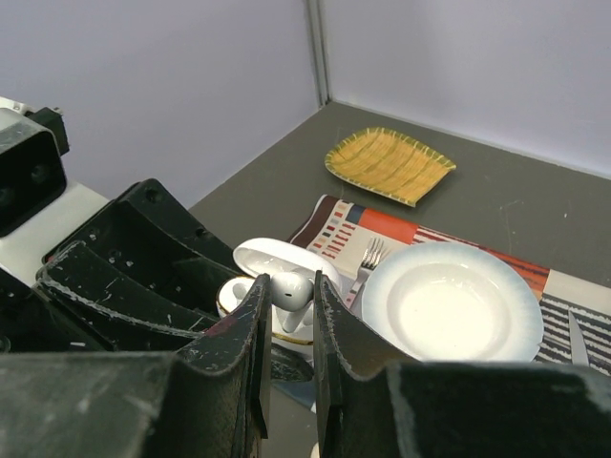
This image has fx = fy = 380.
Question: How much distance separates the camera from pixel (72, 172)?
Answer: 58.0 cm, roughly.

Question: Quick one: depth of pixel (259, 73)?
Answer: Maybe 78.2 cm.

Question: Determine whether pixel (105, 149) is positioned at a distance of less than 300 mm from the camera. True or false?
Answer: False

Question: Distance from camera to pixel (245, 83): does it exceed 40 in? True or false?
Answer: False

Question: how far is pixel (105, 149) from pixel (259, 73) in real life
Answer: Just about 35.0 cm.

